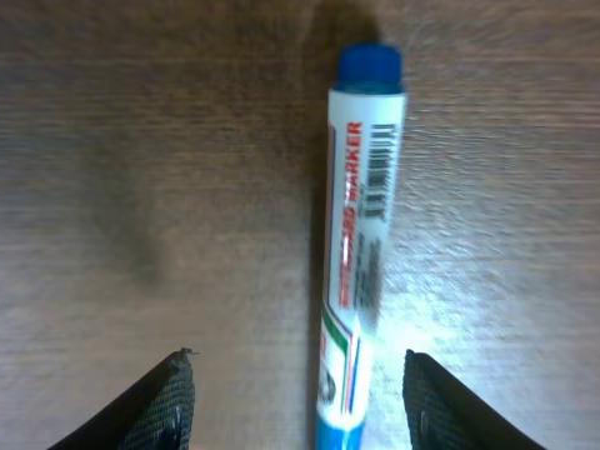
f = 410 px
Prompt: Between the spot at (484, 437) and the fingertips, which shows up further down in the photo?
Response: the spot at (484, 437)

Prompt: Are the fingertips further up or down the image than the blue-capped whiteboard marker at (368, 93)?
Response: down

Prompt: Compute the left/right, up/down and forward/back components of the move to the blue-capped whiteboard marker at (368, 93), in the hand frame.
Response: right 1.3 centimetres, then up 6.1 centimetres, then forward 1.2 centimetres

